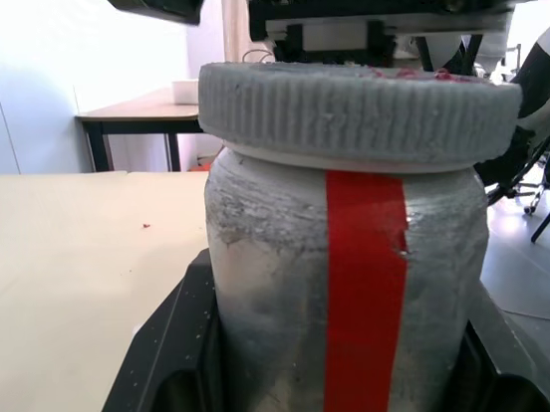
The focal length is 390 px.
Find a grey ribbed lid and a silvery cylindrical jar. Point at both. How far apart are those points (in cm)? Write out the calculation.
Grey ribbed lid: at (446, 131), depth ≈ 5.5 cm
Silvery cylindrical jar: at (292, 144), depth ≈ 5.5 cm
Difference across the image ≈ 2.2 cm
Depth difference = 5.5 − 5.5 = 0.0 cm
Straight-line distance = √(difference across the image² + depth difference²) = √(2.2² + 0.0²) = 2.2 cm
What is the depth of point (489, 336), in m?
0.062
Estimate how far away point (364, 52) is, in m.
0.114
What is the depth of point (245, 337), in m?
0.062
